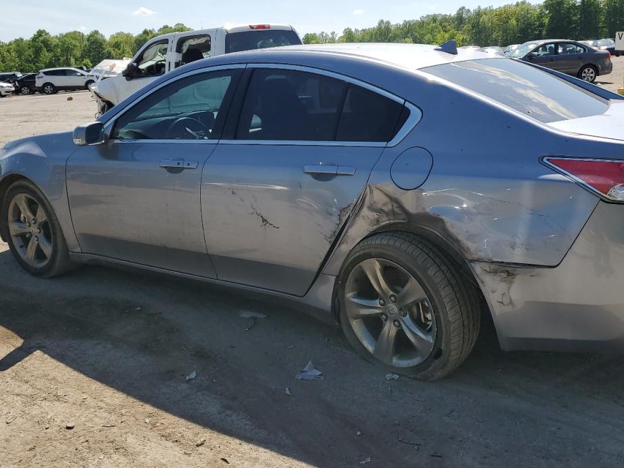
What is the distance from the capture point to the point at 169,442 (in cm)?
317

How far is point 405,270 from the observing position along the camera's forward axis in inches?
132

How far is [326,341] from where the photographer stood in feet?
13.4

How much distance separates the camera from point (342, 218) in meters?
3.53

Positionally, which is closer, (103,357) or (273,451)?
(273,451)

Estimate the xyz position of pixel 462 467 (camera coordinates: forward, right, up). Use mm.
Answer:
(2822, 622, -967)

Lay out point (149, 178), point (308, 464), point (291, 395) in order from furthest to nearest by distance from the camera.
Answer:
1. point (149, 178)
2. point (291, 395)
3. point (308, 464)

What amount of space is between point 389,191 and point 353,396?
104cm

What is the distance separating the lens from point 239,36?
38.2 ft

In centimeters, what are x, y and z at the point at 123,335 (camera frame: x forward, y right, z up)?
(435, -118, -63)

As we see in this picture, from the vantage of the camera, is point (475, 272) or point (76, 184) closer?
point (475, 272)

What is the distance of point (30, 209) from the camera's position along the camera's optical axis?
5360 millimetres

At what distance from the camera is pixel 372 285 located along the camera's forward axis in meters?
3.58

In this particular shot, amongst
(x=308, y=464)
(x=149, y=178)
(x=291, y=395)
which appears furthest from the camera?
(x=149, y=178)

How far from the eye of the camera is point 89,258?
500cm

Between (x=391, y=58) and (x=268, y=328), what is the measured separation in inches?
70.5

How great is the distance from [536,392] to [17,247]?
409 cm

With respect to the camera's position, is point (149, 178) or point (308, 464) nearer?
point (308, 464)

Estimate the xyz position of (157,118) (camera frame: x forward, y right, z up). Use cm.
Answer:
(459, -102, 77)

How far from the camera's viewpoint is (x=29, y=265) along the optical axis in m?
5.44

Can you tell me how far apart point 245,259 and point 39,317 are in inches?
64.7

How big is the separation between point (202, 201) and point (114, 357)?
3.41 ft

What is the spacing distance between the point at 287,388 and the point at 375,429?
1.99 ft
